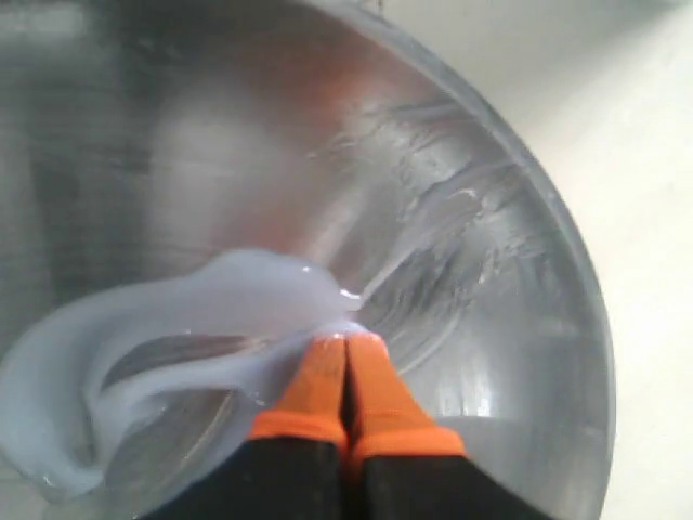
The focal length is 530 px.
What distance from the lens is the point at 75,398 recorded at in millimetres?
109

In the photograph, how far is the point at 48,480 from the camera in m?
0.110

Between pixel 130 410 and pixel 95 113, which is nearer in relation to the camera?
pixel 95 113

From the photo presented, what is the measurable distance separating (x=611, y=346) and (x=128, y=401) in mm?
136

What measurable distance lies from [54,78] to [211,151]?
0.090 feet

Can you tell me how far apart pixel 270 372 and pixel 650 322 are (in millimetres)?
121

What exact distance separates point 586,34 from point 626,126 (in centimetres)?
2.8

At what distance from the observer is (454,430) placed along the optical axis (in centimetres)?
14.6

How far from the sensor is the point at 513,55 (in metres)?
0.122

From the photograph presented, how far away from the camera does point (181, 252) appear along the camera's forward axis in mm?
105

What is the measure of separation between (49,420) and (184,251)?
44 millimetres

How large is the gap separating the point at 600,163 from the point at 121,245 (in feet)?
0.388

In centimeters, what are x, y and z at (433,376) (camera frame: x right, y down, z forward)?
(2.3, 3.6, 13.8)

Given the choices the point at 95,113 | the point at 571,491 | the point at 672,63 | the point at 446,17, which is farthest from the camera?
the point at 571,491

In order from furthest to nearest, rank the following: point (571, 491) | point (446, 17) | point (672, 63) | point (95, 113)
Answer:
1. point (571, 491)
2. point (672, 63)
3. point (446, 17)
4. point (95, 113)

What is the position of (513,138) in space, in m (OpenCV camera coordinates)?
(0.040, -0.023, 0.126)

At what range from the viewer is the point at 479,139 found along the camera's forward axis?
120 millimetres

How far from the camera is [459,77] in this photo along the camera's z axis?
118mm

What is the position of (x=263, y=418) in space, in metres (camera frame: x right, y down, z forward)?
(-0.012, 0.028, 0.081)

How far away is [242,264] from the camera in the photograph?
0.363 ft

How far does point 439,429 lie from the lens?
81mm

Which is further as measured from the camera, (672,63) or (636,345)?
(636,345)
